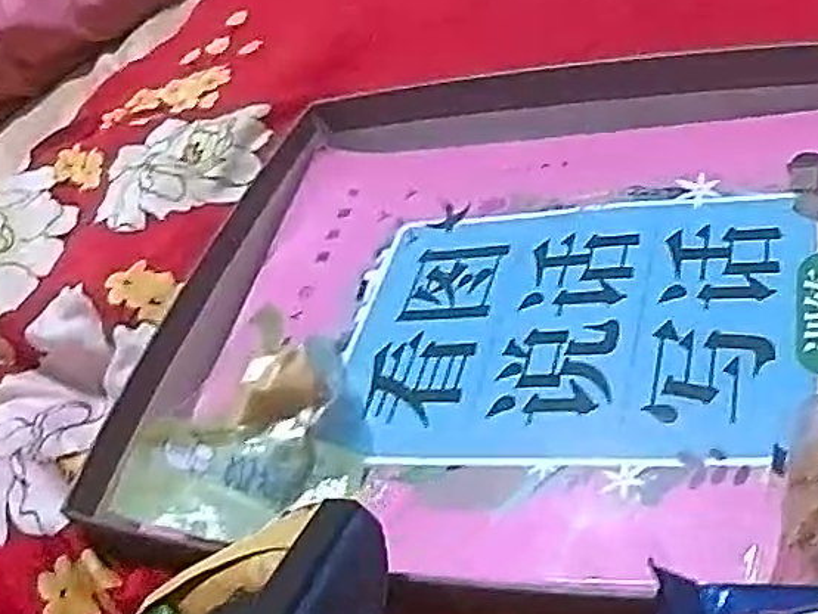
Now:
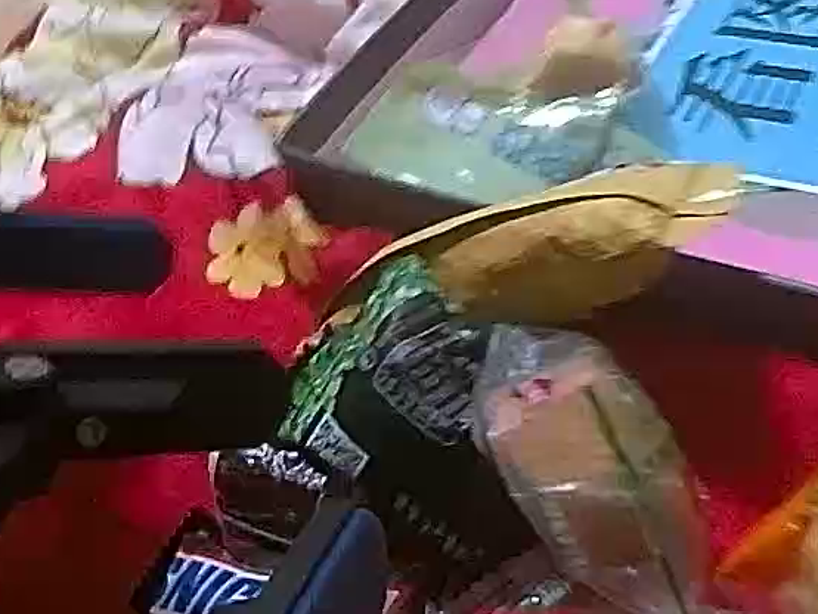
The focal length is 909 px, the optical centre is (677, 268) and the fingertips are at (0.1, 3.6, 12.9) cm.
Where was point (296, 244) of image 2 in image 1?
[97, 587]
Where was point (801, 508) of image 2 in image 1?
out of view
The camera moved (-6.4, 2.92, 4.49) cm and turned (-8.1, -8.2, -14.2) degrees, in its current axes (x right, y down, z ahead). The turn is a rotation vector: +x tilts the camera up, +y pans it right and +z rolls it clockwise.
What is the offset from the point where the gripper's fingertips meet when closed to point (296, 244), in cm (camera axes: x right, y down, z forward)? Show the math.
In image 1: (97, 587)
Lens distortion: too large to triangulate
Depth by eye ~ 22.1 cm
Right of the camera ~ -9.9 cm
Down from the camera ~ -0.6 cm
From the fingertips = (right, down, depth) - fingertips = (-9.9, -0.6, 22.1) - (0.1, 3.6, 12.9) = (-10.0, -4.2, 9.2) cm
Would the fingertips close on that exact spot? no
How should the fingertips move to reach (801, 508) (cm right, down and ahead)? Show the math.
In image 1: out of view, so can't triangulate
Depth by eye ~ 14.1 cm
Right of the camera = (x - centre x) * depth / focal length = (801 - 677) * 14.1 / 909 = 1.9 cm
Down from the camera = (y - centre y) * depth / focal length = (508 - 268) * 14.1 / 909 = 3.7 cm
From the fingertips = (right, down, depth) - fingertips = (1.9, 3.7, 14.1) - (0.1, 3.6, 12.9) = (1.8, 0.1, 1.2) cm
Would the fingertips close on that exact spot? maybe
